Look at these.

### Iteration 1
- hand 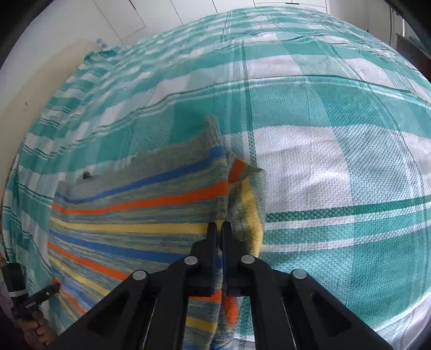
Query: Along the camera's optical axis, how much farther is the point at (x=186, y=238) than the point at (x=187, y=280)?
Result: 58 millimetres
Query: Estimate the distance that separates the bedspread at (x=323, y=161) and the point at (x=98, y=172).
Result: 303 millimetres
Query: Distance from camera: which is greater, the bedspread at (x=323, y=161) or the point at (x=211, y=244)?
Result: The bedspread at (x=323, y=161)

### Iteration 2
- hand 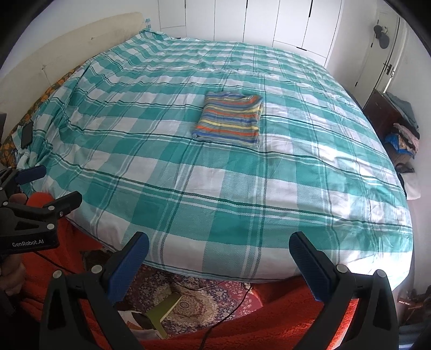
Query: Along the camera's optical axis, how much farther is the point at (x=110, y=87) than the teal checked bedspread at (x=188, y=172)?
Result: 240 millimetres
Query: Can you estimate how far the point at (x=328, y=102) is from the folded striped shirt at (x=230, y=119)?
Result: 574 millimetres
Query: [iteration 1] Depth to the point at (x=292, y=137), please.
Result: 129 millimetres
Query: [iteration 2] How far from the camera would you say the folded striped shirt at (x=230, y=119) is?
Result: 490 millimetres
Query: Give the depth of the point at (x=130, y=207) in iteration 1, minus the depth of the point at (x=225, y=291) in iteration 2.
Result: -480 millimetres
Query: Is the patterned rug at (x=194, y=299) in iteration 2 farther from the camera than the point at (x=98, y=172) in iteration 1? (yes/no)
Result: Yes
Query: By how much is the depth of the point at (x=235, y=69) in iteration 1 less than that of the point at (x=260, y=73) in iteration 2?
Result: 517 millimetres
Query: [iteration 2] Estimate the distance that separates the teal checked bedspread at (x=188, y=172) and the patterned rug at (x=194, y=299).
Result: 592 millimetres
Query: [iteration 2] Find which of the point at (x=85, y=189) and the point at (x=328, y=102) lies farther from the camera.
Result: The point at (x=328, y=102)
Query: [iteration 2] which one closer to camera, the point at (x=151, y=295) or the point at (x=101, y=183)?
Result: The point at (x=101, y=183)
